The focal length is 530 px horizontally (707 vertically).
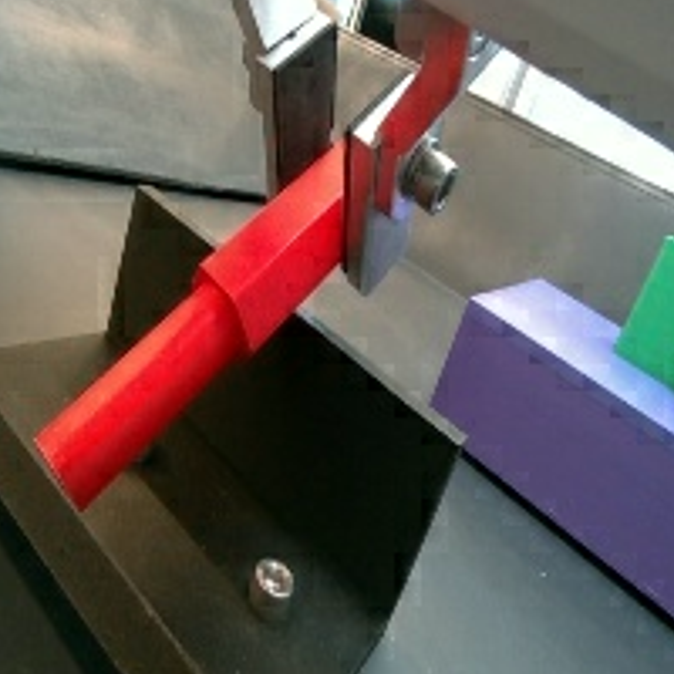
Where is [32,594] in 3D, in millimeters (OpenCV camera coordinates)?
(-64, 41, 105)

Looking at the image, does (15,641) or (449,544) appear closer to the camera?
(15,641)

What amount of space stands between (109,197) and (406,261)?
0.333 metres

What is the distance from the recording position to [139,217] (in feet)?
0.555

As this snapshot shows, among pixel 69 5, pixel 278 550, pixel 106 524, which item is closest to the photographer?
pixel 106 524

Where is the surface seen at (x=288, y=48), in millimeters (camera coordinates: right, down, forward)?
(-12, -52, 127)

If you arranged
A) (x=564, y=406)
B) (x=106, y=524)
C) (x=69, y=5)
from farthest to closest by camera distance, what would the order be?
(x=69, y=5) → (x=564, y=406) → (x=106, y=524)

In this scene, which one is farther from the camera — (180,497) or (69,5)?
(69,5)

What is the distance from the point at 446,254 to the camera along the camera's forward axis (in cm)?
55.6

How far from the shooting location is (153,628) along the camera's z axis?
67 mm

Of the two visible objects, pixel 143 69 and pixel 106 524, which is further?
pixel 143 69

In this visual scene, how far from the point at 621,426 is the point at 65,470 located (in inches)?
8.13

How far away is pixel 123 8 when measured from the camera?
37.4 centimetres

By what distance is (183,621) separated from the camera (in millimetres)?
109

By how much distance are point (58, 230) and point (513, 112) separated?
44.2cm

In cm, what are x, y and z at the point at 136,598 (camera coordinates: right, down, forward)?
(-2.7, 2.6, 6.9)

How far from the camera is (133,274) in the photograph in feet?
0.566

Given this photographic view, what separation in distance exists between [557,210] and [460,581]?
0.407 metres

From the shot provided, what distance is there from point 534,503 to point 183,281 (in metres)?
0.170

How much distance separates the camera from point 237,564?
12.8 cm

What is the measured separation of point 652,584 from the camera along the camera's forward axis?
8.64 inches

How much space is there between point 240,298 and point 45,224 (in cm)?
17.6

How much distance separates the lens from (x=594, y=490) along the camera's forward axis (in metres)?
0.227
